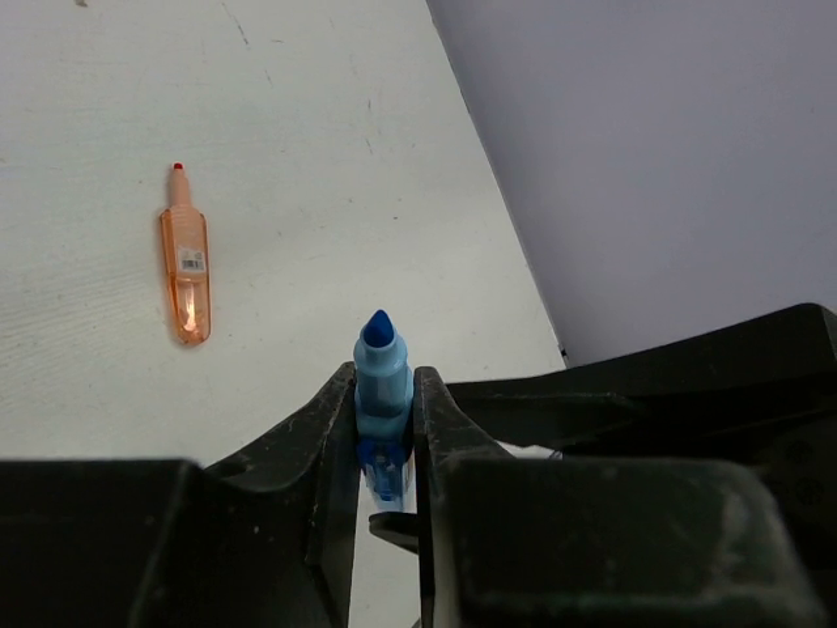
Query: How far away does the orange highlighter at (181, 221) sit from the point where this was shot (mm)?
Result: about 315 mm
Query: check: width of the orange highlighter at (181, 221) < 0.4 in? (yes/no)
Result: no
